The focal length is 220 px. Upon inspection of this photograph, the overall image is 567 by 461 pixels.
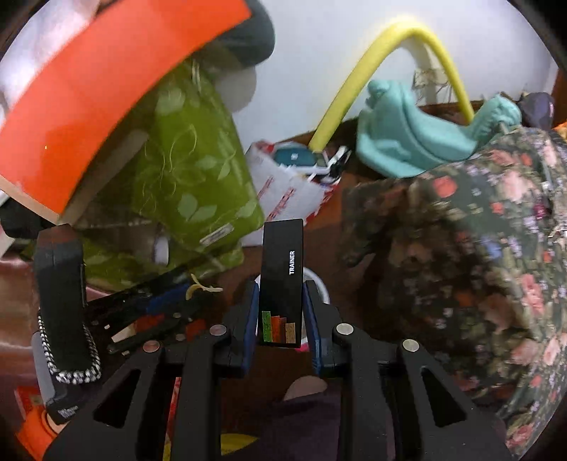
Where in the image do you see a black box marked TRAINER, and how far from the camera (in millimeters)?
(284,270), 120 millimeters

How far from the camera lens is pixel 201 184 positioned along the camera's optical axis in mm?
259

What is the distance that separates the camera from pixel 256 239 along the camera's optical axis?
70.7 centimetres

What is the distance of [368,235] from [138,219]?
13.00 inches

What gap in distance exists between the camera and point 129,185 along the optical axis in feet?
0.67

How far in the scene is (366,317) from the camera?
1.899 ft

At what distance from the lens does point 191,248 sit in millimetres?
364

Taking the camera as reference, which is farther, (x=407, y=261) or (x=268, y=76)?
(x=268, y=76)

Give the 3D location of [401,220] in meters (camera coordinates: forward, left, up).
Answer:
(0.230, -0.148, 0.017)

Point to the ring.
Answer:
[198,285]

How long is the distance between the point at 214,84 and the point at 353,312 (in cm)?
79.3

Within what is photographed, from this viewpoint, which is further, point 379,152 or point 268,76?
point 379,152

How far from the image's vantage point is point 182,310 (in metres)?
0.16

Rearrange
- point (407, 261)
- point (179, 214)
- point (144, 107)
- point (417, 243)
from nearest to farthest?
point (144, 107), point (417, 243), point (407, 261), point (179, 214)

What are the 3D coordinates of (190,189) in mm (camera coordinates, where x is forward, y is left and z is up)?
(257, 109, 57)

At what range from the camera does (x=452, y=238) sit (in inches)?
6.56

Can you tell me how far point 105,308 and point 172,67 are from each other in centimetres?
21.2

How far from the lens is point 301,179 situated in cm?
57.7

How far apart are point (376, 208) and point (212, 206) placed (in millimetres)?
225
